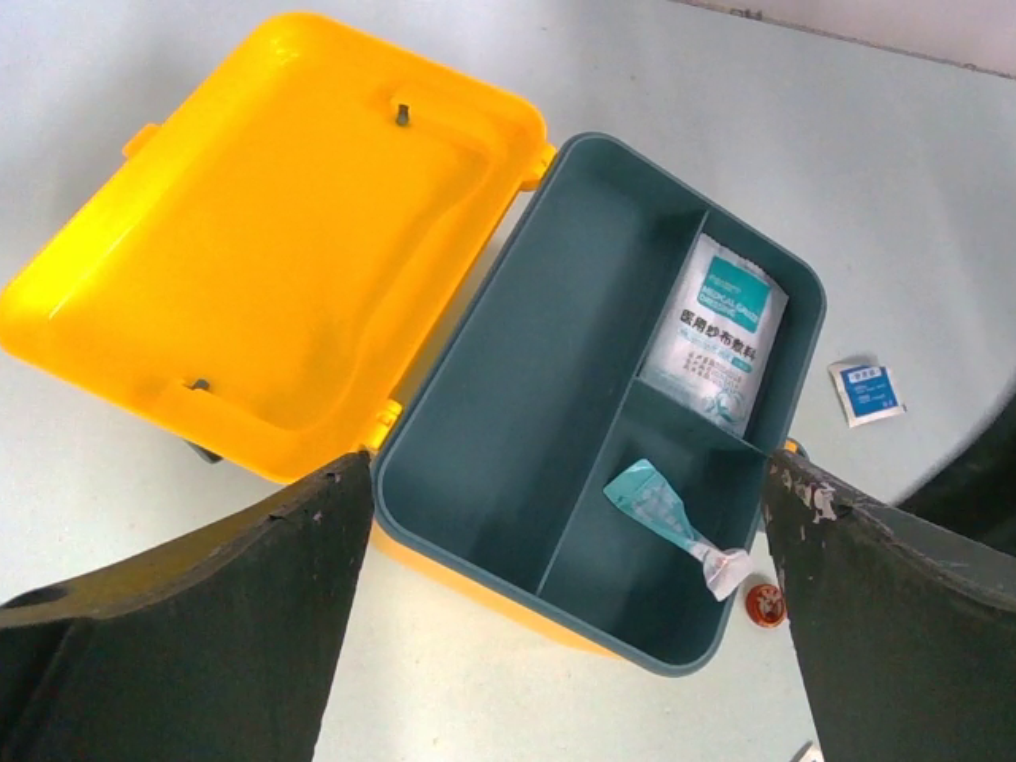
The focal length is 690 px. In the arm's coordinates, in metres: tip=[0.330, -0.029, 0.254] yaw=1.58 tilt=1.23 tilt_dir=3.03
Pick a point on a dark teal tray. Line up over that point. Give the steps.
Dark teal tray: pixel (531, 419)
Spot straight below the gripper: (456, 541)
Error right in the image ≈ 0.031 m
Error up in the image ≈ 0.055 m
Image right, in the arm's axes = (cos(yaw), sin(yaw)) = (cos(1.58), sin(1.58)) = (-0.009, 1.000)
Image up, in the arm's axes = (-sin(yaw), cos(yaw)) = (-1.000, -0.009)
Move = error right × image right + error up × image up = 0.031 × (-0.009, 1.000) + 0.055 × (-1.000, -0.009) = (-0.055, 0.031) m
New position = tip + move = (0.330, -0.029) + (-0.055, 0.031) = (0.275, 0.002) m
Length of the move = √((-0.055)² + 0.031²) = 0.063 m
Lined up already (within 0.02 m)? 0.063 ≥ 0.02, so no
